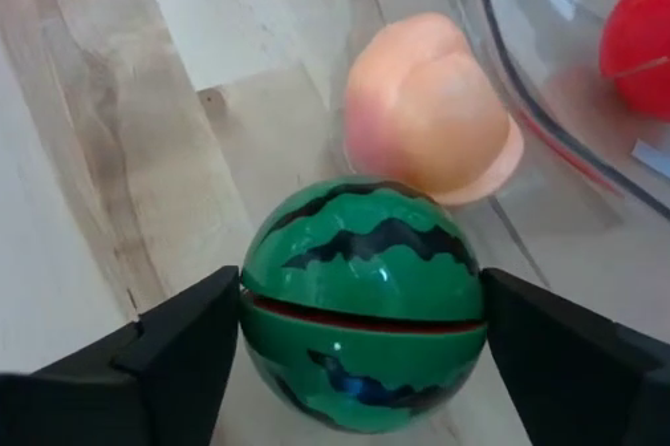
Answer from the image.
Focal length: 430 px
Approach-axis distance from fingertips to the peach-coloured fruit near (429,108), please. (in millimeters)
~25 mm.
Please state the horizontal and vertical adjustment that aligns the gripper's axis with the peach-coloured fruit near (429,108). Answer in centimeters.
Right 2.0 cm and up 4.1 cm.
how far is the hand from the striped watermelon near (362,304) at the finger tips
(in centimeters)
~2.2 cm.
